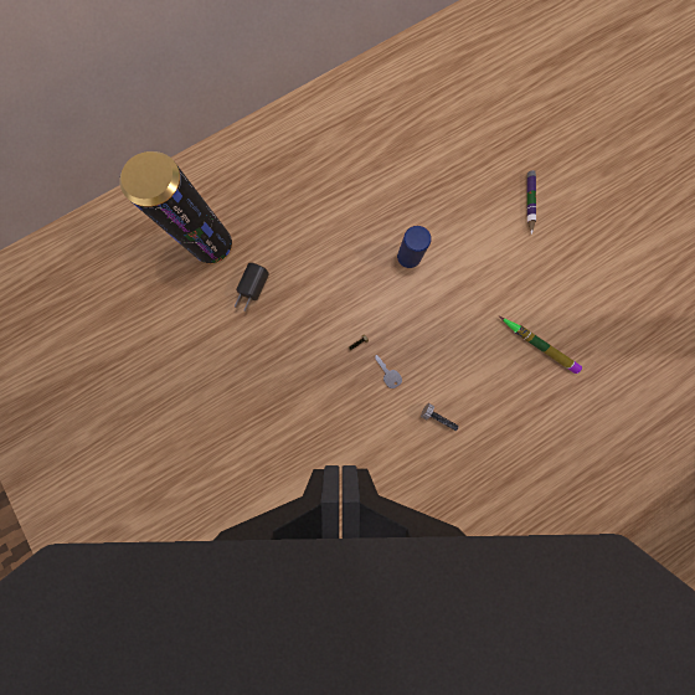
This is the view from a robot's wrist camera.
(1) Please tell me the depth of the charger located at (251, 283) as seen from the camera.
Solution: 37.2 centimeters
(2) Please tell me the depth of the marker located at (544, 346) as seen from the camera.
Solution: 37.4 centimeters
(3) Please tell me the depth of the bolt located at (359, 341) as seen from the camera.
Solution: 38.0 centimeters
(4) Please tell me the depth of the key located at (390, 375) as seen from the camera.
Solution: 37.8 centimeters
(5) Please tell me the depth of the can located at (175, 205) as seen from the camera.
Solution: 28.4 centimeters
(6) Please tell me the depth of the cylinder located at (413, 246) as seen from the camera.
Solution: 34.9 centimeters
